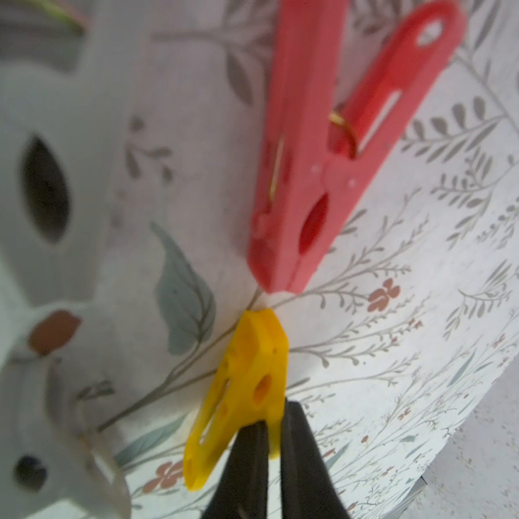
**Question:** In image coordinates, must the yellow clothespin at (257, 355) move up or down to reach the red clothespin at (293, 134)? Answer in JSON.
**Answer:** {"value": "up"}

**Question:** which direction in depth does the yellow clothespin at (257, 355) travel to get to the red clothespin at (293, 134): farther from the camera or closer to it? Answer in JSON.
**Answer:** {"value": "closer"}

